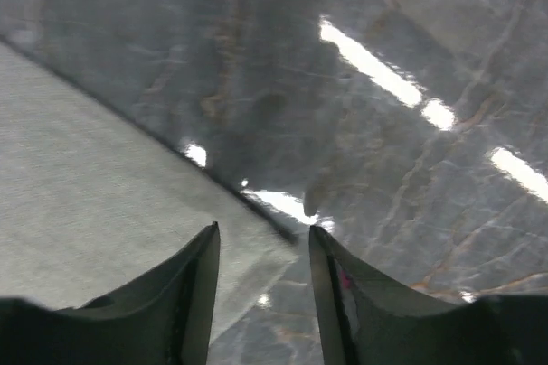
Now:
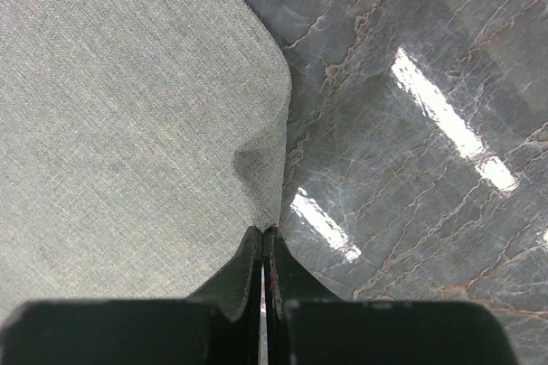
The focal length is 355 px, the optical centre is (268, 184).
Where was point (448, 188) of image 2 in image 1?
[377, 195]
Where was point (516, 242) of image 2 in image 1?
[460, 229]
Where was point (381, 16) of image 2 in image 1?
[244, 31]
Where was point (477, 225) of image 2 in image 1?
[417, 223]
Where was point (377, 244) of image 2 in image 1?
hidden
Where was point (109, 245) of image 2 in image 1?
hidden
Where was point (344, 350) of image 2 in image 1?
on the gripper
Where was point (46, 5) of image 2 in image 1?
out of view
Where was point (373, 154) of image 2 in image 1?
[287, 180]
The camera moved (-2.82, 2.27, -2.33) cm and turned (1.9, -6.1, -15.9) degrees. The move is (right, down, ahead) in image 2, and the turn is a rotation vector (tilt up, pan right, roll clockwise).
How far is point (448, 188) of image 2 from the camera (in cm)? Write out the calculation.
Same point in image 1: (377, 195)
Lens distortion: small
Corrected for the turn = (377, 195) rotated by (-1.9, 6.1, 15.9) degrees = (411, 243)
Disparity in y = 243 − 188 = 55 px
Pixels from centre = 243 − 184 = 59 px
Depth = (focal length × move down − pixels from centre × move ahead) / disparity = (355 × 2.27 − 59 × (-2.33)) / 55 = (805.85 − (-137.47)) / 55 = 943.32 / 55 = 17.2 cm
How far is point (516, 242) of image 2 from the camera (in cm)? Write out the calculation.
Same point in image 1: (460, 229)
Lens distortion: small
Corrected for the turn = (460, 229) rotated by (-1.9, 6.1, 15.9) degrees = (490, 304)
Disparity in y = 304 − 242 = 62 px
Pixels from centre = 304 − 184 = 120 px
Depth = (focal length × move down − pixels from centre × move ahead) / disparity = (355 × 2.27 − 120 × (-2.33)) / 62 = (805.85 − (-279.6)) / 62 = 1085.45 / 62 = 17.5 cm
